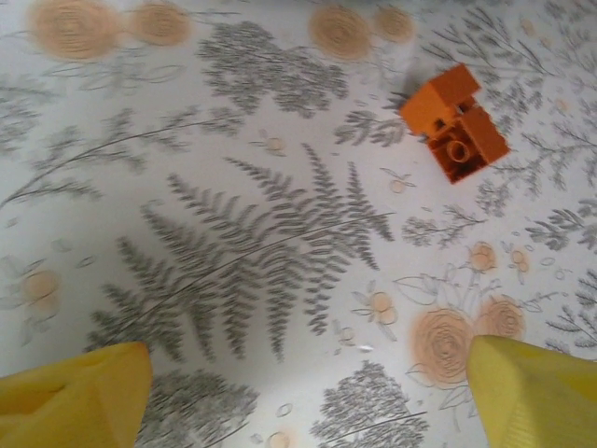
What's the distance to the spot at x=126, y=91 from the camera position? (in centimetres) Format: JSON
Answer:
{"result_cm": 18.1}
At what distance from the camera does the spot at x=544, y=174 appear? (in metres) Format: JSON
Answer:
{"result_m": 0.243}
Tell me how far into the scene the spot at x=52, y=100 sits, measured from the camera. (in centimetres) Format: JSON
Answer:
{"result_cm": 17.0}
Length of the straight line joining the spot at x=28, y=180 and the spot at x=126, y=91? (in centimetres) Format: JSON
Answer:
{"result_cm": 6.1}
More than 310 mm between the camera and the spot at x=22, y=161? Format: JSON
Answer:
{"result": false}
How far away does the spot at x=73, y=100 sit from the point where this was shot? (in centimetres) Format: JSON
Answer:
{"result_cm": 17.3}
